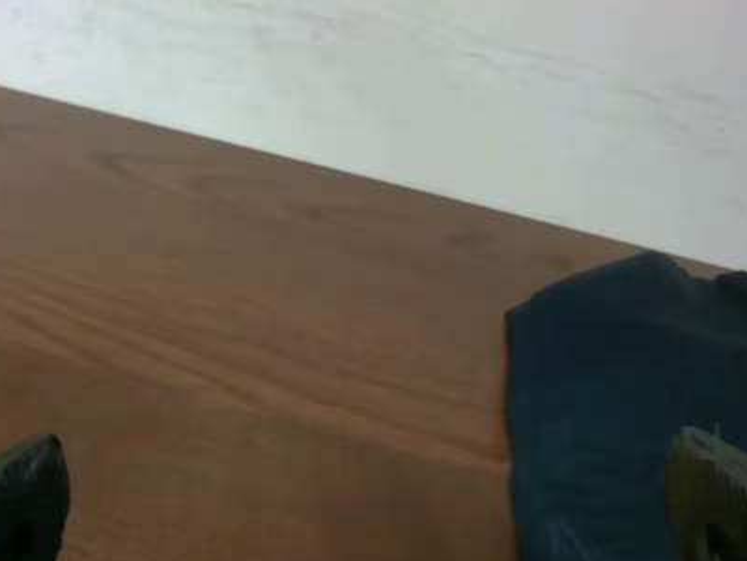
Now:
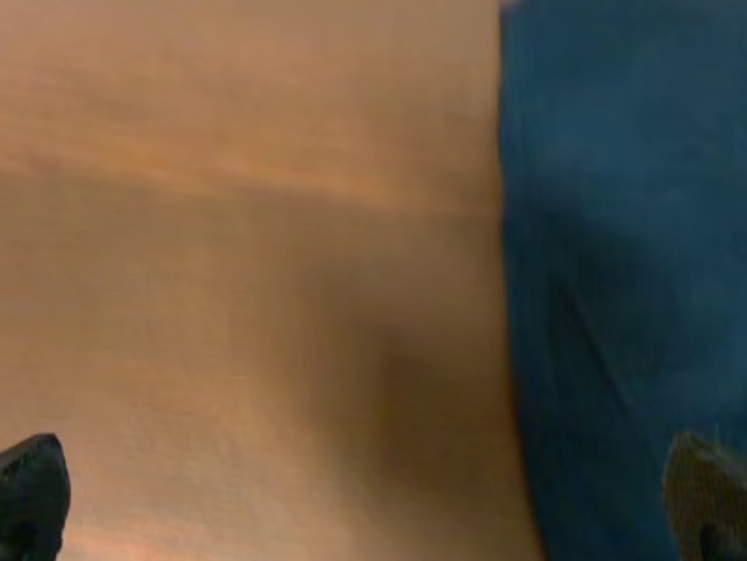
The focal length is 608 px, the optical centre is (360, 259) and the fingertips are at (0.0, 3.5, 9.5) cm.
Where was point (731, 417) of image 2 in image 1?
out of view
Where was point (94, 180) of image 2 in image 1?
[138, 375]
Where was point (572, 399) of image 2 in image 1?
out of view
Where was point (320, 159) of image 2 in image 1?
[345, 398]
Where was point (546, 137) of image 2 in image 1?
[549, 412]
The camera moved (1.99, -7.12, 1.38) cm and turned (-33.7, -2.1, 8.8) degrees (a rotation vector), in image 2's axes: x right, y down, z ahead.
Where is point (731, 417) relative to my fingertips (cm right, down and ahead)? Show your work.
In image 1: out of view, so can't triangulate
Estimated depth ≈ 25.1 cm
Right of the camera ≈ 15.5 cm
Down from the camera ≈ 6.6 cm
Offset = (right, down, depth) − fingertips = (15.5, 6.6, 25.1) − (0.0, 3.5, 9.5) = (15.5, 3.1, 15.6) cm
Between the fingers? no
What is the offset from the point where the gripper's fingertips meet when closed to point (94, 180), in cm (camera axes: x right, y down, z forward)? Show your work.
In image 1: (138, 375)
Lens distortion: small
With the camera's turn undone = (138, 375) rotated by (33.7, 2.1, -8.8) degrees = (145, 39)
Disparity in y = 39 − 180 = -141 px
Pixels from centre = 39 − 259 = -220 px
Depth = (focal length × move down − pixels from centre × move ahead) ÷ disparity = (608 × (-7.12) − (-220) × 1.38) ÷ (-141) = (-4328.96 − (-303.6)) ÷ (-141) = -4025.36 ÷ (-141) = 28.5 cm
Right of the camera = (x − centre x) × depth ÷ focal length = (94 − 360) × 28.5 ÷ 608 = -12.5 cm
Down from the camera = (y − centre y) × depth ÷ focal length = (180 − 259) × 28.5 ÷ 608 = -3.7 cm
Offset = (right, down, depth) − fingertips = (-12.5, -3.7, 28.5) − (0.0, 3.5, 9.5) = (-12.5, -7.2, 19.0) cm
Between the fingers? no
